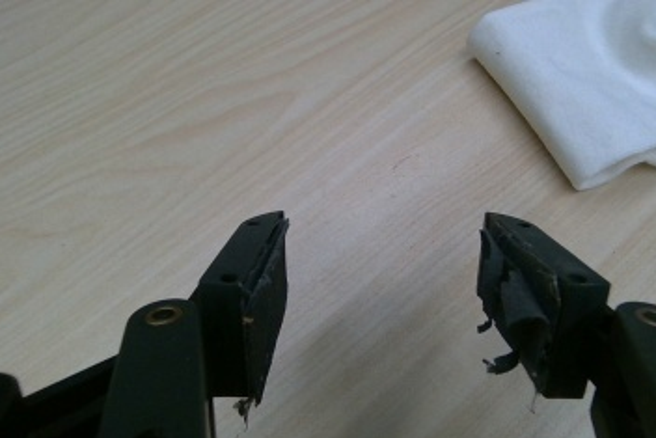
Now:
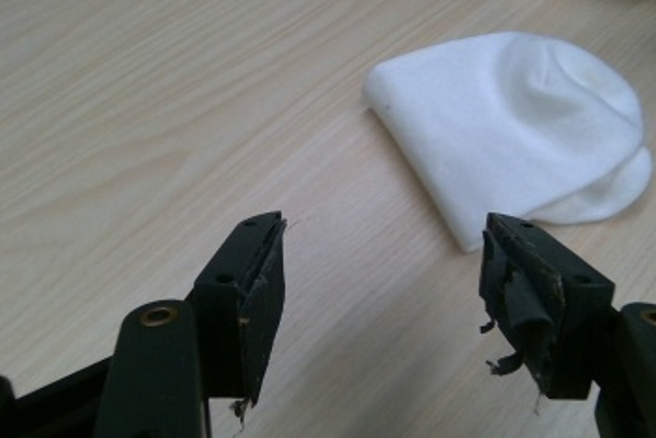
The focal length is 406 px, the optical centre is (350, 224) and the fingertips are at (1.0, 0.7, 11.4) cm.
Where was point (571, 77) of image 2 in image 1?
out of view
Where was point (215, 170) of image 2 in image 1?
[322, 110]
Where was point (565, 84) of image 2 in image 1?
out of view
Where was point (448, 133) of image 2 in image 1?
[561, 76]
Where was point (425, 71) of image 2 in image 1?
[535, 21]
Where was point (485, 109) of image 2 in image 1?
[596, 56]
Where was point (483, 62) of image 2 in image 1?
[591, 15]
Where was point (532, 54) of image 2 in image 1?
[647, 5]
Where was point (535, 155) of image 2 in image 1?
[648, 102]
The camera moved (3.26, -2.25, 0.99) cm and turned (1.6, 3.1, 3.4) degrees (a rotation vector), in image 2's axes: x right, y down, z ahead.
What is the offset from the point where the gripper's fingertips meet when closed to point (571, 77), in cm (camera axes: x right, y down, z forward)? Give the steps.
In image 1: out of view, so can't triangulate
Depth by eye ≈ 15.4 cm
Right of the camera = (x − centre x) × depth ÷ focal length = (571 − 350) × 15.4 ÷ 406 = 8.4 cm
Down from the camera = (y − centre y) × depth ÷ focal length = (77 − 224) × 15.4 ÷ 406 = -5.6 cm
From the fingertips = (right, down, depth) − fingertips = (8.4, -5.6, 15.4) − (1.0, 0.7, 11.4) = (7.4, -6.3, 4.0) cm
Is that point where the fingertips would close? no
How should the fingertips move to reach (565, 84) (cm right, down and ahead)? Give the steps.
In image 1: out of view, so can't triangulate
Depth by eye ≈ 14.7 cm
Right of the camera = (x − centre x) × depth ÷ focal length = (565 − 350) × 14.7 ÷ 406 = 7.8 cm
Down from the camera = (y − centre y) × depth ÷ focal length = (84 − 224) × 14.7 ÷ 406 = -5.1 cm
From the fingertips = (right, down, depth) − fingertips = (7.8, -5.1, 14.7) − (1.0, 0.7, 11.4) = (6.8, -5.8, 3.3) cm
Is that point where the fingertips would close? no
